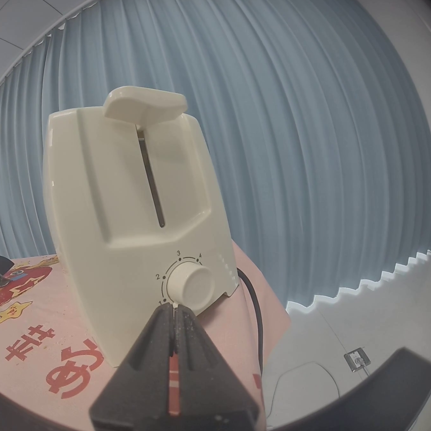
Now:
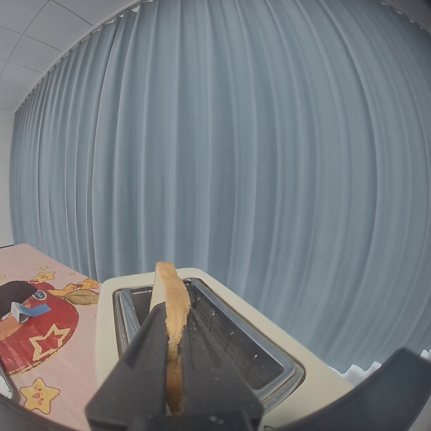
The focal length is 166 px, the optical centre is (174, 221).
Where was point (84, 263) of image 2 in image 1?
hidden
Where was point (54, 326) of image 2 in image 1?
[31, 278]
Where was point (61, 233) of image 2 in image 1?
[31, 255]
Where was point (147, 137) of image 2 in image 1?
hidden
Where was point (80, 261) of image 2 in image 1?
hidden
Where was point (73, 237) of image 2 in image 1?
[44, 253]
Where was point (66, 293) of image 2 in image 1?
[40, 264]
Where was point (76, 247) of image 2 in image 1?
hidden
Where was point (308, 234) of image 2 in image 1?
[244, 177]
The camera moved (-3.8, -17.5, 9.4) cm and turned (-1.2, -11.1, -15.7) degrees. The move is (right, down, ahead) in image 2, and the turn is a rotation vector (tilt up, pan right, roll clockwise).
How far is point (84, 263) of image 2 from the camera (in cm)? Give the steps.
Same point in image 1: hidden, so can't triangulate
Depth by eye ≈ 128.5 cm
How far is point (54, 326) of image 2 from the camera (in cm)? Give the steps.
Same point in image 1: (31, 278)
Lens distortion: too large to triangulate
Depth by eye ≈ 25.5 cm
